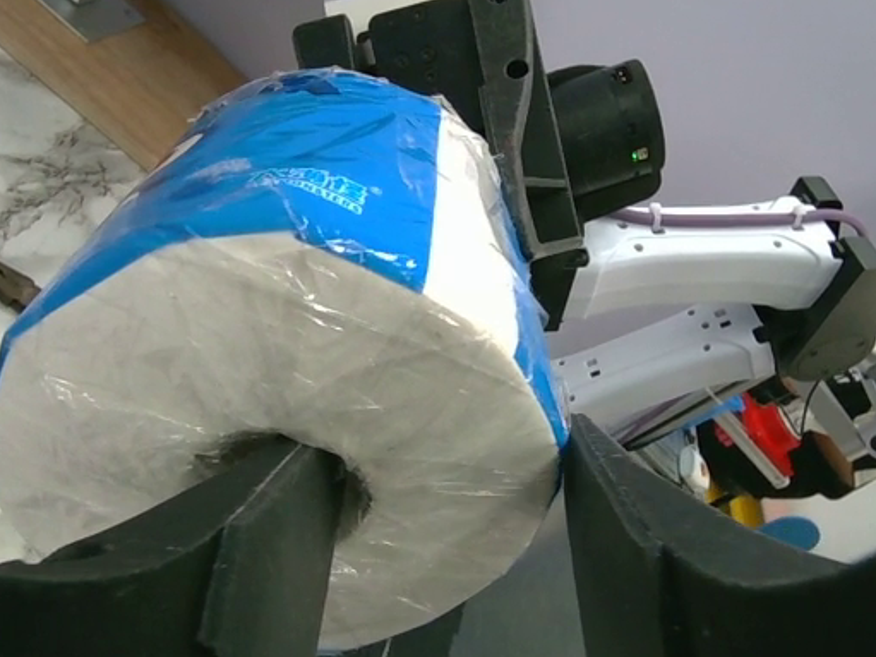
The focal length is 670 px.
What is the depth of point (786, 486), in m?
1.61
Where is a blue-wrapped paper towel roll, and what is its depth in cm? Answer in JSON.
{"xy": [312, 278], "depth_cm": 10.2}
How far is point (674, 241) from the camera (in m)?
0.41
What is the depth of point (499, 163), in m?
0.20
